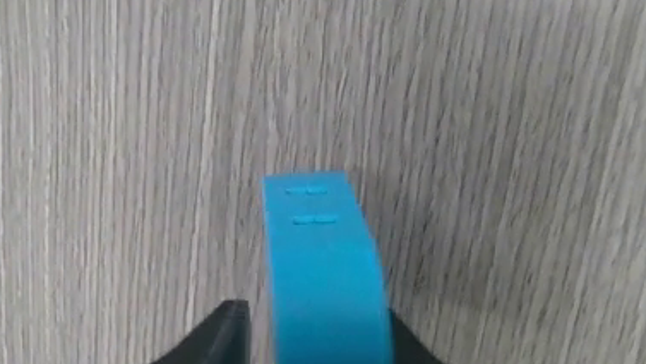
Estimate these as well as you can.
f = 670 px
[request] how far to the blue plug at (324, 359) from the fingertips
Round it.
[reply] 2 inches from the fingertips.
